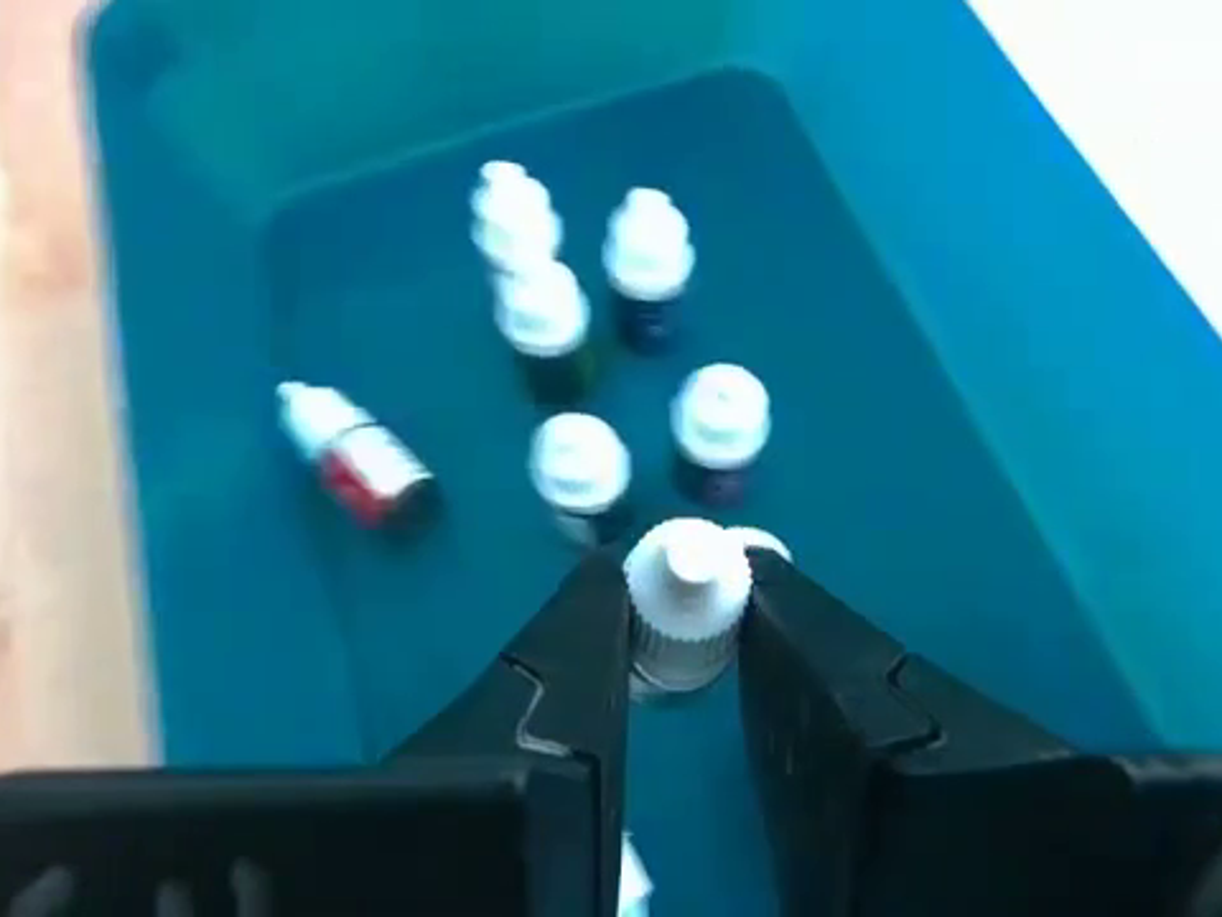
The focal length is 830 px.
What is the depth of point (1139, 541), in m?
0.177
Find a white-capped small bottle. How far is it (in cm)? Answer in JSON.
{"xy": [579, 449], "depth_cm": 16.3}
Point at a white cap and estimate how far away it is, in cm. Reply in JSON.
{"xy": [647, 245], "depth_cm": 18.2}
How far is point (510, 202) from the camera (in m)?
0.185
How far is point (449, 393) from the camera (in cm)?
21.5
